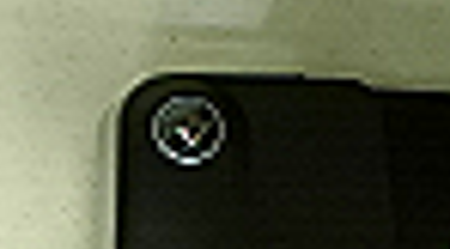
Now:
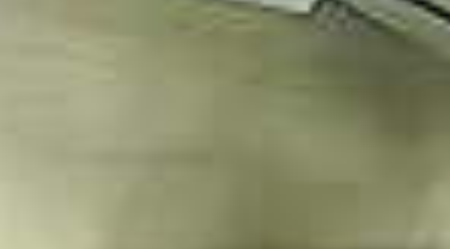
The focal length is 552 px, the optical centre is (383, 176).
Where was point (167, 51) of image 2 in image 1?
out of view
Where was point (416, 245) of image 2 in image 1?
out of view
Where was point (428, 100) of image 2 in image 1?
out of view
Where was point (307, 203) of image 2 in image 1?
[383, 20]
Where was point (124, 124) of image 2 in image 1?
out of view
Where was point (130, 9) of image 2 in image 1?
out of view
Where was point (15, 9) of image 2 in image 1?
out of view
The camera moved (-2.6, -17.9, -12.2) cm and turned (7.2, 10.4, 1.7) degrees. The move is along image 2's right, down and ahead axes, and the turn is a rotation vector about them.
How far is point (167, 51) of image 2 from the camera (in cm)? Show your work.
Same point in image 1: out of view, so can't triangulate
Estimated depth ≈ 90.6 cm
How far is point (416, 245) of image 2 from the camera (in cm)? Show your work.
Same point in image 1: out of view, so can't triangulate
Estimated depth ≈ 108.1 cm
